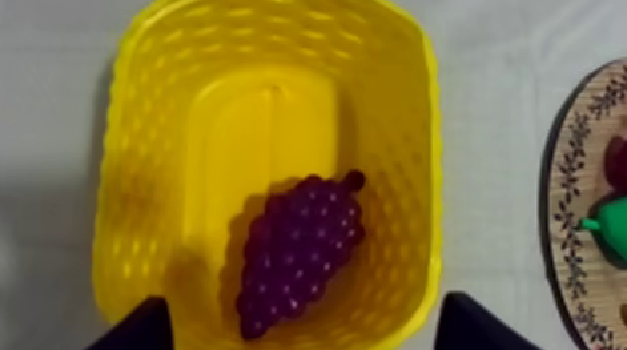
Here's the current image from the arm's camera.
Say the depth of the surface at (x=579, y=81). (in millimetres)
419 mm.
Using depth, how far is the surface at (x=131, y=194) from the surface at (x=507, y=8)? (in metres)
0.36 m.
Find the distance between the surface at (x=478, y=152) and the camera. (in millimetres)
402 mm.
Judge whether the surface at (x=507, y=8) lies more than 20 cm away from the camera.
Yep.
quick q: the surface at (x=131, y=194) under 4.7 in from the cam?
Nope.
